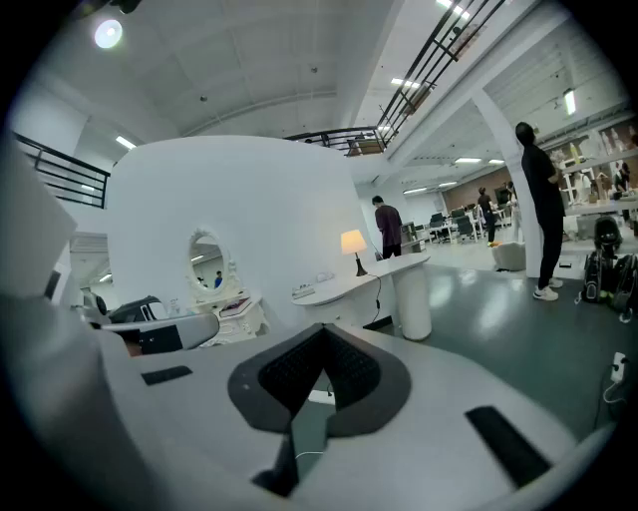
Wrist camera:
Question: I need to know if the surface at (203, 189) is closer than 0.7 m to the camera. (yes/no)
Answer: No.

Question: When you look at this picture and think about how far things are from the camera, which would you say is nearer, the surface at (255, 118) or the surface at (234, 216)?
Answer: surface at (234, 216)

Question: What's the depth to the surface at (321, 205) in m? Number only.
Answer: 1.50

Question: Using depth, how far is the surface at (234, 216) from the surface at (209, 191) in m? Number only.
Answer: 0.46

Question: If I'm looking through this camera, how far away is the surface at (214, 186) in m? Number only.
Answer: 1.38

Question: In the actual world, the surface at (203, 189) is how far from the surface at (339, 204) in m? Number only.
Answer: 1.54

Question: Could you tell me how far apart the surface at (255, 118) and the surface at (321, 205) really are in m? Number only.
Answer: 3.65

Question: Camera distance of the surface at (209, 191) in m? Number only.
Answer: 1.38

